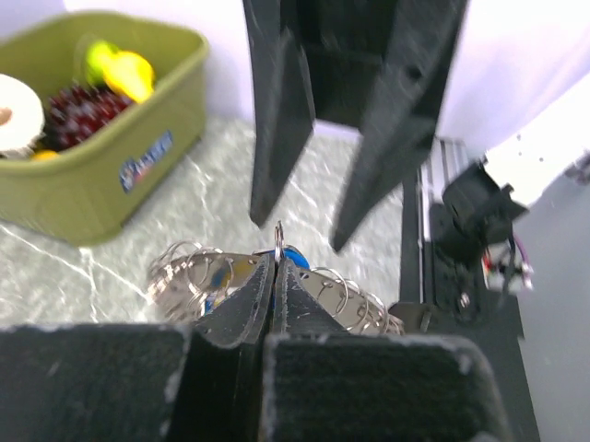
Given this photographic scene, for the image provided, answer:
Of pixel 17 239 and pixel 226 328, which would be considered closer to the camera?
pixel 226 328

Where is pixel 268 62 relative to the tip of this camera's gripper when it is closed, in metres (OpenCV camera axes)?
(-0.005, -0.088, 0.007)

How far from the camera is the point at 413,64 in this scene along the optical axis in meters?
0.132

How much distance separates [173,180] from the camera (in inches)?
23.47

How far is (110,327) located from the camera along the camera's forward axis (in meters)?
0.034

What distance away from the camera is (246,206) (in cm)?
56.9

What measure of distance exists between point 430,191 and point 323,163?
19.3 centimetres

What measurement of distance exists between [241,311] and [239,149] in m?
0.598

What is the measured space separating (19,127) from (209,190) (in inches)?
10.18

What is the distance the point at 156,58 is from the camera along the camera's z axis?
641mm

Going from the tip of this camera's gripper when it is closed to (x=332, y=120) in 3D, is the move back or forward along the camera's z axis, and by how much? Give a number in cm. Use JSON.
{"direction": "forward", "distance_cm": 6.1}

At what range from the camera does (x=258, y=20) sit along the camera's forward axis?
152 millimetres

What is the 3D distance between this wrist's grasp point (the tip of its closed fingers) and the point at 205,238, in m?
0.392

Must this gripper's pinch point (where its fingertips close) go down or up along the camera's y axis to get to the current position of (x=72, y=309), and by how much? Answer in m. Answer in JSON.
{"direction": "down", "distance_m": 0.088}

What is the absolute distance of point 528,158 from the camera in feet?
1.272

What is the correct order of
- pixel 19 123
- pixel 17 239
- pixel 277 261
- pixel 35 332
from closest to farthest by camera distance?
pixel 35 332 → pixel 277 261 → pixel 19 123 → pixel 17 239

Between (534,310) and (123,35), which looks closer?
(534,310)

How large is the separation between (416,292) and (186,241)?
12.83 inches

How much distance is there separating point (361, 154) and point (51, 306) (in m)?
0.454

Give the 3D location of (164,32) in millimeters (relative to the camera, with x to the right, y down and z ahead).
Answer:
(-219, -323, 605)

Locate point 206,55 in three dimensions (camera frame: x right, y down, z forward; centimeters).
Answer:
(-13.5, -25.8, 55.2)

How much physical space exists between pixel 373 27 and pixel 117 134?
0.355 meters

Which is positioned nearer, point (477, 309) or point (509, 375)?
point (509, 375)

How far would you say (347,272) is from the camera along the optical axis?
50.1cm

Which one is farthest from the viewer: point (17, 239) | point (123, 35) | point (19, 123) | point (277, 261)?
point (123, 35)

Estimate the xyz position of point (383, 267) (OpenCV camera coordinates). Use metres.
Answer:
(0.128, 0.063, 0.511)

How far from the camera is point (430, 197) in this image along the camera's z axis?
0.610 m
